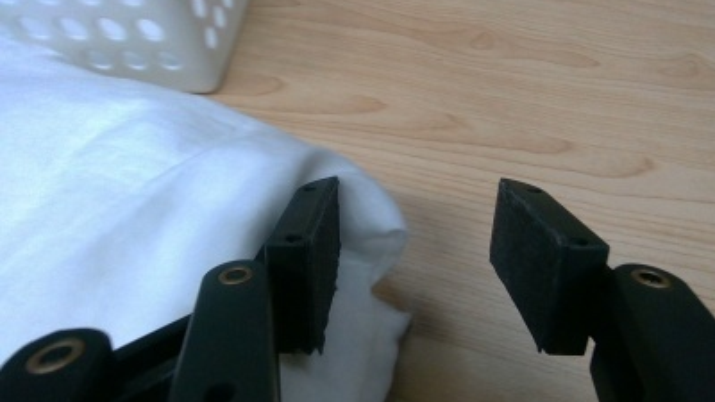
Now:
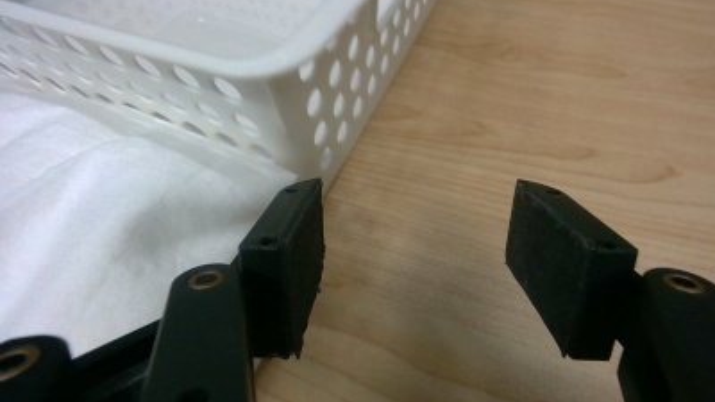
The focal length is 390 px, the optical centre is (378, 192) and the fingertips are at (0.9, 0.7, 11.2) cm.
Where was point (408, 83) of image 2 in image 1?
[372, 72]
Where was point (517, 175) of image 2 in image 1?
[493, 172]
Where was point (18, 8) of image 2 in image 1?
out of view
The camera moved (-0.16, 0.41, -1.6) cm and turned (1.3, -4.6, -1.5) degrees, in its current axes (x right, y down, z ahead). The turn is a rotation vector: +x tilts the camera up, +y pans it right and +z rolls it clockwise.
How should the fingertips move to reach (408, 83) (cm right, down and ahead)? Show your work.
In image 1: (372, 72)
Lens distortion: small
Without the rotation = (372, 72) rotated by (-1.3, 4.6, 1.5) degrees = (406, 82)
Disparity in x = 406 − 408 = -2 px, too small to triangulate
Depth ≈ 20.8 cm
Right of the camera = (x − centre x) × depth / focal length = (408 − 378) × 20.8 / 390 = 1.6 cm
Down from the camera = (y − centre y) × depth / focal length = (83 − 192) × 20.8 / 390 = -5.8 cm
Offset = (right, down, depth) − fingertips = (1.6, -5.8, 20.8) − (0.9, 0.7, 11.2) = (0.7, -6.5, 9.6) cm
Is that point where the fingertips would close? no
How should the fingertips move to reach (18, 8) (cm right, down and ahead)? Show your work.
In image 1: out of view, so can't triangulate
Depth ≈ 12.2 cm
Right of the camera = (x − centre x) × depth / focal length = (18 − 378) × 12.2 / 390 = -11.3 cm
Down from the camera = (y − centre y) × depth / focal length = (8 − 192) × 12.2 / 390 = -5.8 cm
Offset = (right, down, depth) − fingertips = (-11.3, -5.8, 12.2) − (0.9, 0.7, 11.2) = (-12.2, -6.5, 1.0) cm
Is that point where the fingertips would close? no
